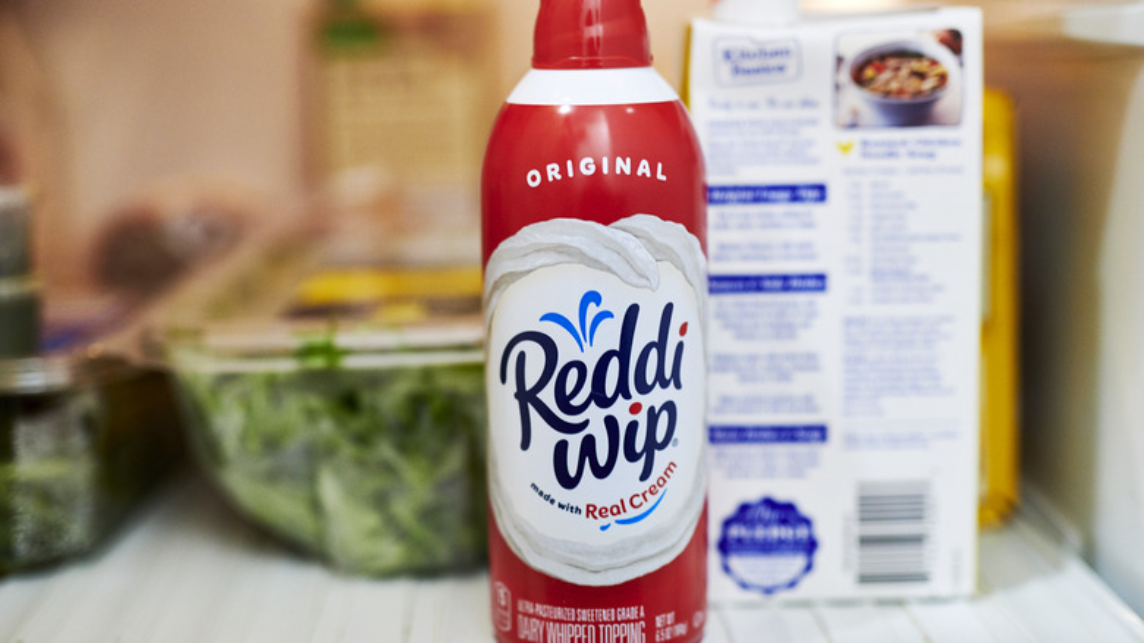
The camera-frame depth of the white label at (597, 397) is 19.8 in.
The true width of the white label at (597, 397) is 2.4 in.
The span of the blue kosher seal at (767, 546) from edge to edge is 1.2 in.
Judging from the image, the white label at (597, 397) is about 4.0 in long.
